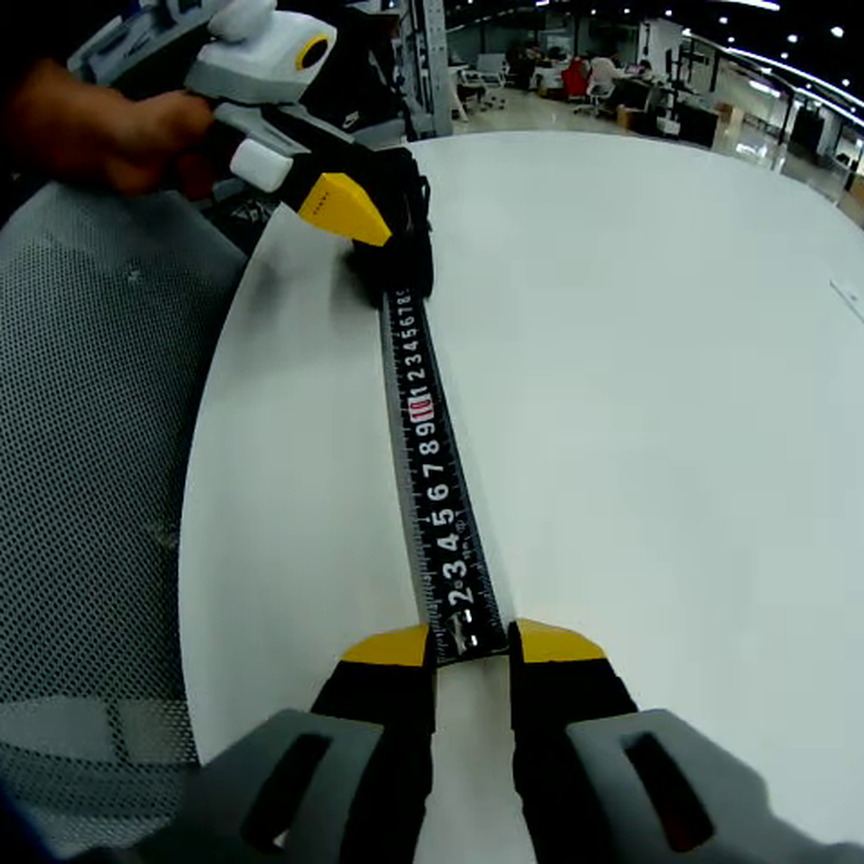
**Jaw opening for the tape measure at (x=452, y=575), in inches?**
1.0in.

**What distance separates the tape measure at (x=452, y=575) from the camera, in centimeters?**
12.6cm.

